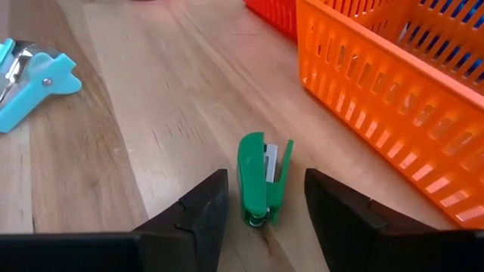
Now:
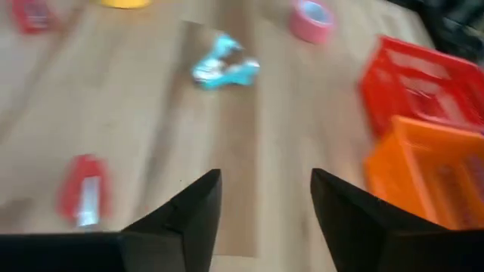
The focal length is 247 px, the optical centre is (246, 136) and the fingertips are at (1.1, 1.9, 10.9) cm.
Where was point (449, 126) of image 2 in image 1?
out of view
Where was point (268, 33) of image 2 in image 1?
[96, 14]
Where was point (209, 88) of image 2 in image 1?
[9, 129]
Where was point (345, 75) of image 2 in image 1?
[224, 5]
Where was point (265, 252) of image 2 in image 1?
out of view
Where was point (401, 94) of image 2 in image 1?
out of view
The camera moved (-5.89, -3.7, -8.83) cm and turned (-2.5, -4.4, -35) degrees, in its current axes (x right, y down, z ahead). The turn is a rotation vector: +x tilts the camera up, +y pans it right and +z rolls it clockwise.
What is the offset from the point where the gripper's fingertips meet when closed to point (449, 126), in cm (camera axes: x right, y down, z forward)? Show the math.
In image 1: out of view, so can't triangulate
Depth by eye ~ 22.2 cm
Right of the camera ~ 18.6 cm
Down from the camera ~ -0.9 cm
Offset = (right, down, depth) - fingertips = (18.6, -0.9, 22.2) - (1.1, 1.9, 10.9) = (17.5, -2.8, 11.3) cm
If I closed now, would that point be between the fingertips? no
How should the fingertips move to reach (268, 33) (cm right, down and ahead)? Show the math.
In image 1: (96, 14)
Lens distortion: small
Without the rotation = (96, 14) rotated by (2.5, 4.4, 35) degrees = (214, -54)
Disparity in y = -54 - 33 = -87 px
Pixels from centre = -54 - 136 = -190 px
Depth = (focal length * move down - pixels from centre * move ahead) / disparity = (247 * (-3.7) - (-190) * (-8.83)) / (-87) = (-913.9 - 1677.7) / (-87) = -2591.6 / (-87) = 29.8 cm
Right of the camera ~ 2.8 cm
Down from the camera ~ -12.5 cm
Offset = (right, down, depth) - fingertips = (2.8, -12.5, 29.8) - (1.1, 1.9, 10.9) = (1.7, -14.4, 18.9) cm
If I closed now, would that point be between the fingertips? no
